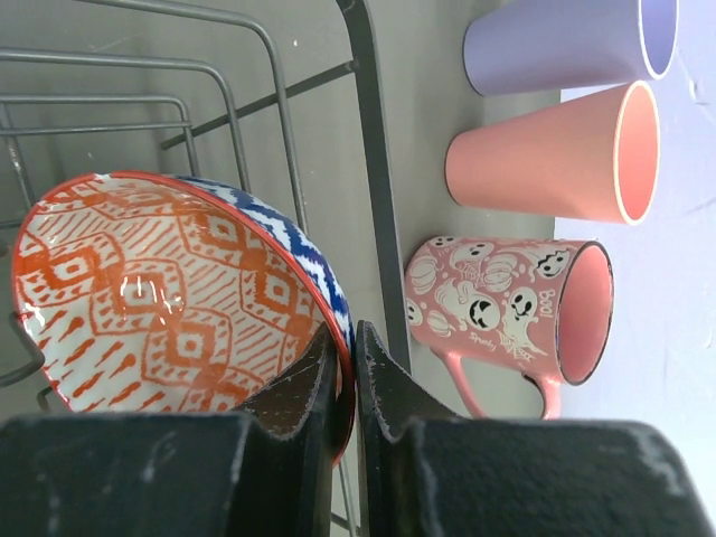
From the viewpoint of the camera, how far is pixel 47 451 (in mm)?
33

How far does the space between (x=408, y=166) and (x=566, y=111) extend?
0.107 metres

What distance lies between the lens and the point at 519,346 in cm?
25.3

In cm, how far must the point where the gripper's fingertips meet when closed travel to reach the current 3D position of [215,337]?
5.8

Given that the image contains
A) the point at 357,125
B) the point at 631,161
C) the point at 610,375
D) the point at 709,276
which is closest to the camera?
the point at 357,125

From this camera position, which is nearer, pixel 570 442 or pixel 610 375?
pixel 570 442

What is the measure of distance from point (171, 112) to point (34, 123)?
55 millimetres

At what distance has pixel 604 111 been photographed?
0.252 m

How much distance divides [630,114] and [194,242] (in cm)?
28.7

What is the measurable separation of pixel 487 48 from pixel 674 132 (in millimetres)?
245

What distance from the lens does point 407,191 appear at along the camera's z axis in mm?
318

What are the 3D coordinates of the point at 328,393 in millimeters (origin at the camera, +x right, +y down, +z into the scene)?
(-6, 25, 90)

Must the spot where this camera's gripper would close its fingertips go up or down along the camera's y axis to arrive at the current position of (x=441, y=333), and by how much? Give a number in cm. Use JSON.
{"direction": "down", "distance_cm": 2.2}

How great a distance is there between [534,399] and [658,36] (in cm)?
36.9

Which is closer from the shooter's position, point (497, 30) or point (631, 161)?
point (631, 161)

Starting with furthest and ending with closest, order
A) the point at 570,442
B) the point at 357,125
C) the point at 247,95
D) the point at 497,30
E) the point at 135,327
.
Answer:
the point at 497,30 > the point at 357,125 > the point at 247,95 > the point at 135,327 > the point at 570,442

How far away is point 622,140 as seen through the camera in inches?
11.89

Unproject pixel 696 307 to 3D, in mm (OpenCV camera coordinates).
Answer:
(341, 35, 436)

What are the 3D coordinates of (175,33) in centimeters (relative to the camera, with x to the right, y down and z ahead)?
(-8.4, -11.1, 20.0)

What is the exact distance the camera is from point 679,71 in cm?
43.1

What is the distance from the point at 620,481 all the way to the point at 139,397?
17.6cm

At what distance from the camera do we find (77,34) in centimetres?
17.5

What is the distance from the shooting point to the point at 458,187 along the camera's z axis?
0.343 metres

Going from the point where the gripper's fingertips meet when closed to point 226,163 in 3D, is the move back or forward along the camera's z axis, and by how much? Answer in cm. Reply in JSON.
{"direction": "forward", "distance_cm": 7.4}

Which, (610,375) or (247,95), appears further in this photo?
(610,375)

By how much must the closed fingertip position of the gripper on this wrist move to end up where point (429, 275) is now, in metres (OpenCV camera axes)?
(0.052, -0.018, 0.152)

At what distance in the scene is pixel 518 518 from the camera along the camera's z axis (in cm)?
3.0
